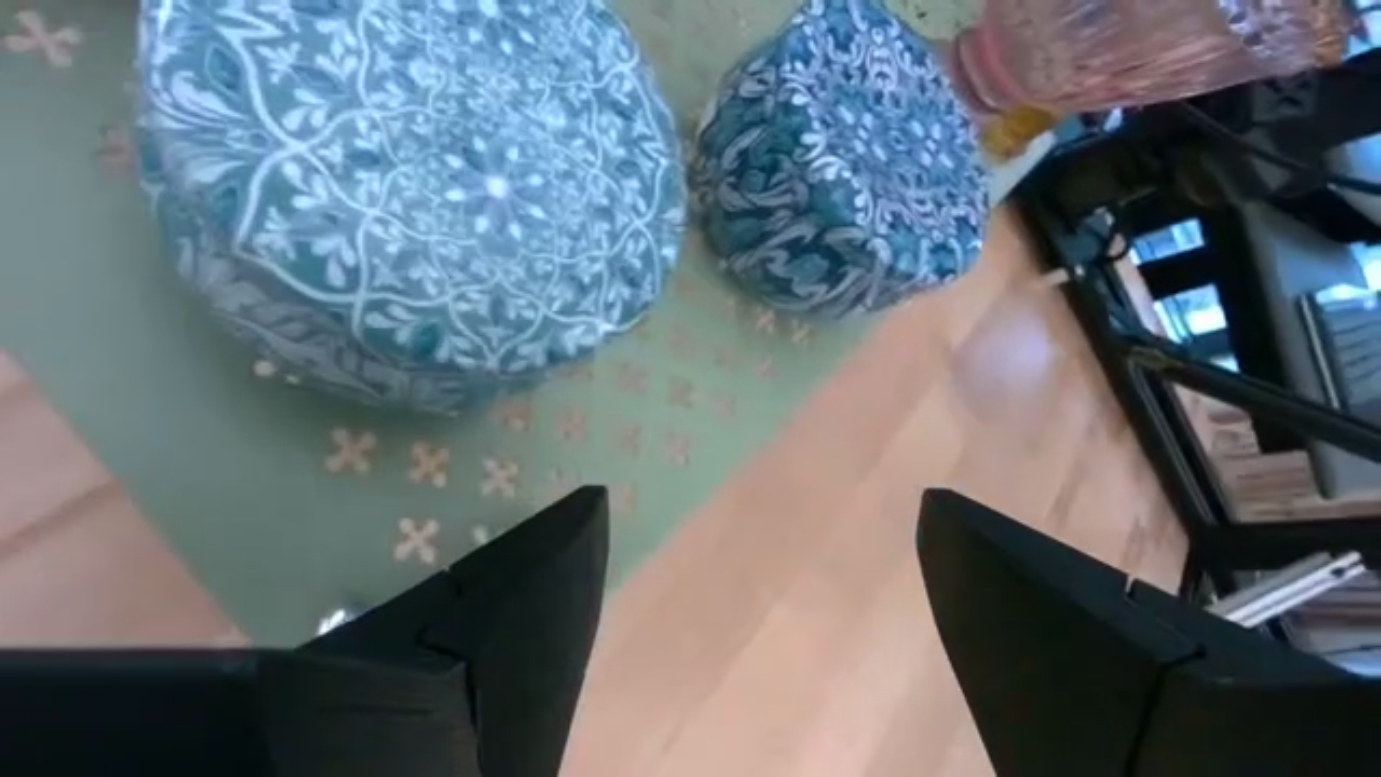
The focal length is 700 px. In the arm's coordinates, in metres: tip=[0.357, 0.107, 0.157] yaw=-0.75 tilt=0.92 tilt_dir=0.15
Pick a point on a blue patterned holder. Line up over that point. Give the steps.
Blue patterned holder: at (842, 173)
Spot straight below the gripper: (670, 532)
Error right in the picture ≈ 0.007 m
Error up in the picture ≈ 0.057 m
Picture right, in the arm's axes = (cos(yaw), sin(yaw)) = (cos(-0.75), sin(-0.75)) = (0.732, -0.682)
Picture up, in the arm's axes = (-sin(yaw), cos(yaw)) = (0.682, 0.732)
Move = error right × picture right + error up × picture up = 0.007 × (0.732, -0.682) + 0.057 × (0.682, 0.732) = (0.044, 0.037) m
Goal = tip + move = (0.357, 0.107) + (0.044, 0.037) = (0.401, 0.144) m
Distance to move = √(0.044² + 0.037²) = 0.057 m
Lined up before moving (within 0.02 m)? 0.057 ≥ 0.02, so no
